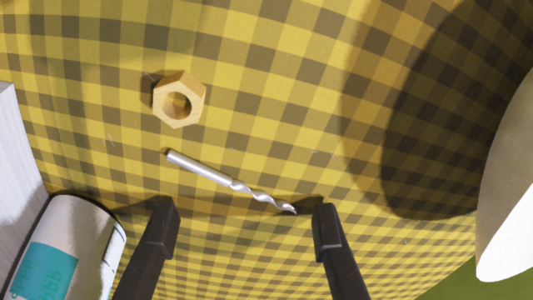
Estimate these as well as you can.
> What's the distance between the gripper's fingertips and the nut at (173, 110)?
2.3in
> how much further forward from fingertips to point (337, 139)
0.2in
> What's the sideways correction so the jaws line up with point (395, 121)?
Right 2.4in
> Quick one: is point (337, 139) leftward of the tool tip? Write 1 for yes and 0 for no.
0
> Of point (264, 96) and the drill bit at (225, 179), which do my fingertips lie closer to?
The drill bit at (225, 179)
